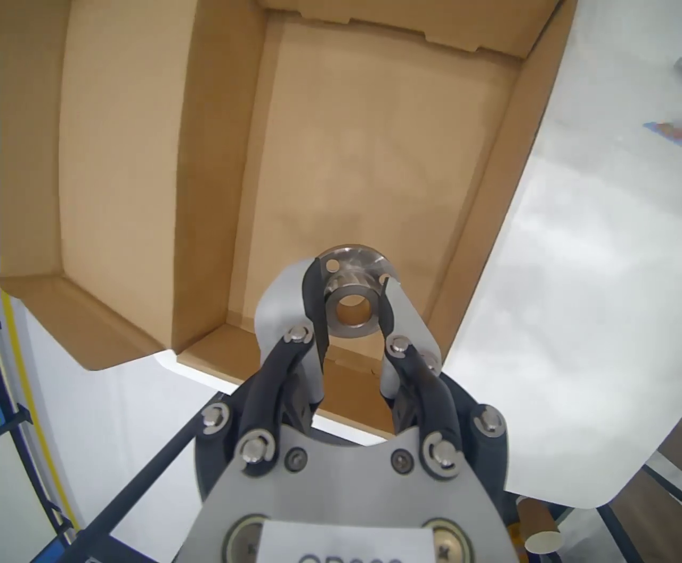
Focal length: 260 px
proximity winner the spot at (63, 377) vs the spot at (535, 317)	spot at (535, 317)
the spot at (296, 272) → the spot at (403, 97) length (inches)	6.6
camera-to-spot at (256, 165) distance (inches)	8.6
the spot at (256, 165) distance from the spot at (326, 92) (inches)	3.2
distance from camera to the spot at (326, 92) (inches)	7.7
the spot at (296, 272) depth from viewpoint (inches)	4.4
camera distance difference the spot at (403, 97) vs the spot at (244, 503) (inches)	5.3
